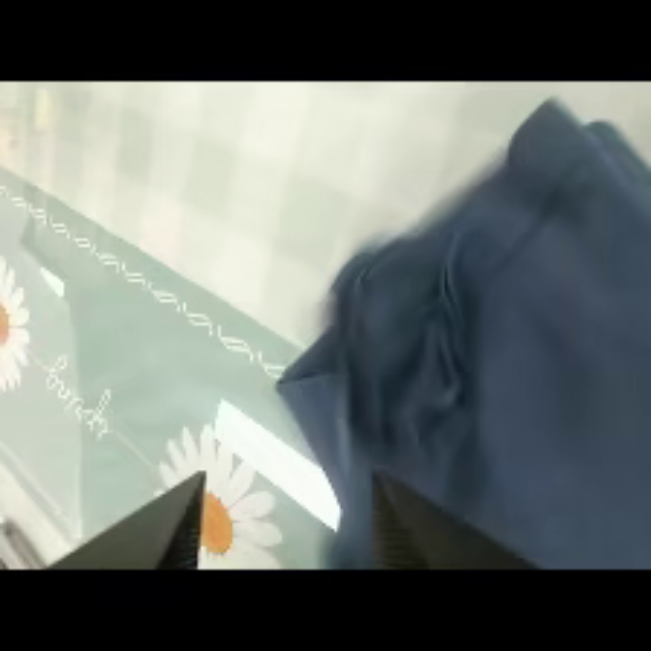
1. Next: pixel (x=463, y=126) or pixel (x=385, y=457), which is closer to the camera?
Options: pixel (x=463, y=126) | pixel (x=385, y=457)
pixel (x=463, y=126)
2. What's the camera depth reading for pixel (x=294, y=178)?
Options: 23.0 inches | 13.4 inches
13.4 inches
3. What depth would a depth sensor at the camera report for pixel (x=451, y=324)?
Options: 24.4 inches | 11.8 inches | 5.7 inches | 50.4 inches
11.8 inches
4. What's nearer the camera in this picture, pixel (x=42, y=344) or pixel (x=318, y=190)?
Options: pixel (x=42, y=344) | pixel (x=318, y=190)
pixel (x=318, y=190)
5. Estimate, in the real 3D scene, the distance from pixel (x=463, y=126) to pixel (x=405, y=233).
Options: 0.6 inches | 2.0 inches | 1.1 inches
2.0 inches
6. What's the 3D distance pixel (x=42, y=344) to pixel (x=385, y=457)?
Options: 23.2 inches | 6.0 inches | 9.4 inches | 14.8 inches
14.8 inches
